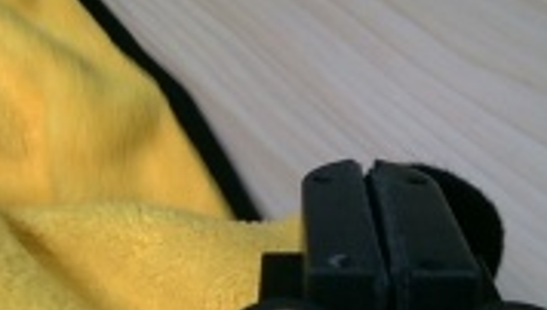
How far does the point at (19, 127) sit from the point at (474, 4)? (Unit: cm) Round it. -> ~17 cm
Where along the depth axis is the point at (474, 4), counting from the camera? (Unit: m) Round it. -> ~0.25 m
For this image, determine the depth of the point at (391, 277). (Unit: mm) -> ~80 mm
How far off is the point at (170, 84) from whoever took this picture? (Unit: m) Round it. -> ~0.26 m
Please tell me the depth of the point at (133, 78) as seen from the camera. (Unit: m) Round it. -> ~0.25 m
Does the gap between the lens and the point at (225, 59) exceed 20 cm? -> yes
